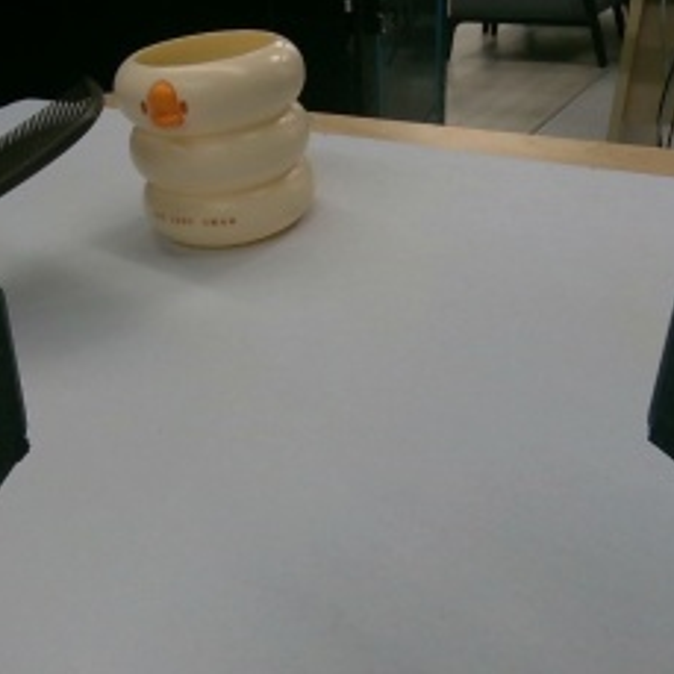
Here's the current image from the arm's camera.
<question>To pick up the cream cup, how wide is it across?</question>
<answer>About 98 millimetres</answer>
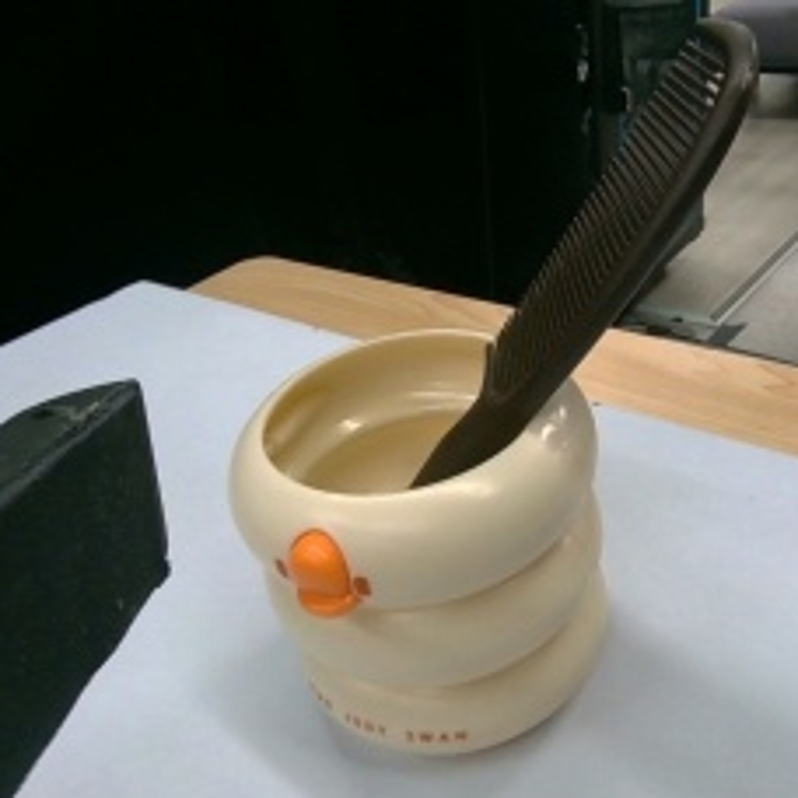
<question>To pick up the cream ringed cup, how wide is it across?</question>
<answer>About 95 millimetres</answer>
